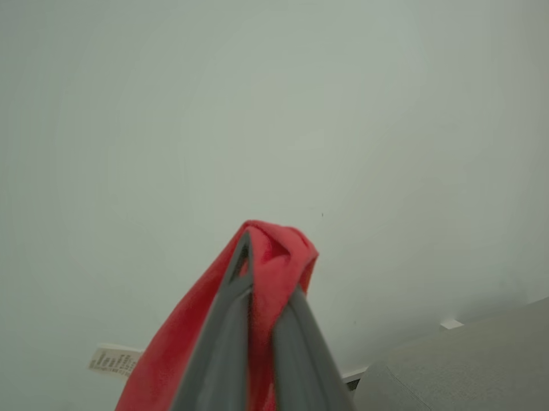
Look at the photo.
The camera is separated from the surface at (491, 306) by 45 inches.
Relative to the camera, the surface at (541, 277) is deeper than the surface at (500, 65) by 15 inches.
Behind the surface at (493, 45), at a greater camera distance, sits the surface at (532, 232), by 12 inches.
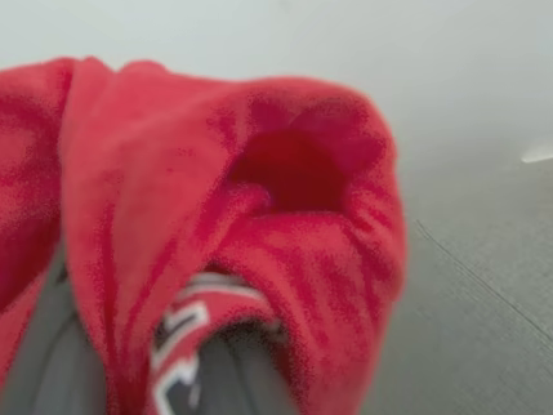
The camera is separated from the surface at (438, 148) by 38 inches.
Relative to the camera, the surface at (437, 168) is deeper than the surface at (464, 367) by 18 inches.
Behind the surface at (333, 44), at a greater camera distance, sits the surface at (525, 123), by 13 inches.
